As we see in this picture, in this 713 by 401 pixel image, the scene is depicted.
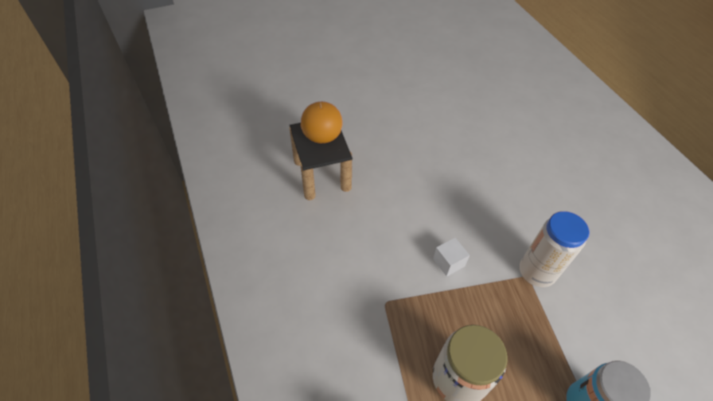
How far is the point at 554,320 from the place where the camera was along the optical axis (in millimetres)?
778

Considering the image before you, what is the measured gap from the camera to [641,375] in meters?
0.612

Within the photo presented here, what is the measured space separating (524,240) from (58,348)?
144.8cm

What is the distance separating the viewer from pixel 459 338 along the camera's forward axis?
0.628m

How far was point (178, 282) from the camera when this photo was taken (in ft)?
3.611

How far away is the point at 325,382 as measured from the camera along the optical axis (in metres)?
0.713

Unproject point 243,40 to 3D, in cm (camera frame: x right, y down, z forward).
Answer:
(-30.0, -42.7, 122.5)

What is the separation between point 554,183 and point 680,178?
272 millimetres

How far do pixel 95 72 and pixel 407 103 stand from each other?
666mm

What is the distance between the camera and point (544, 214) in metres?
0.907

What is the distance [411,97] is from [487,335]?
641 millimetres

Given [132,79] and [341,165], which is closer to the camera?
[341,165]

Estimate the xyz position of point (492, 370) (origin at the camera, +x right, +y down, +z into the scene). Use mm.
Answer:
(178, 223, 604)

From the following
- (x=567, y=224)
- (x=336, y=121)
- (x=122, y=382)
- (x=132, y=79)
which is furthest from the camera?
(x=132, y=79)

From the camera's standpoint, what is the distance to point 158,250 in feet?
3.248

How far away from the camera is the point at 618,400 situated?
1.943ft

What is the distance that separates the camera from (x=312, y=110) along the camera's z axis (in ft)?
2.706

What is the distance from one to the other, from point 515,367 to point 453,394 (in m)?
0.135

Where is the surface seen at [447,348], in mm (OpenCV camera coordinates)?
(124, 201, 629)

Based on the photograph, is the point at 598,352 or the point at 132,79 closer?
the point at 598,352

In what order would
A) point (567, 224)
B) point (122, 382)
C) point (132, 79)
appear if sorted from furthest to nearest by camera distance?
point (132, 79), point (567, 224), point (122, 382)

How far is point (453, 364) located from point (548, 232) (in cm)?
26.0
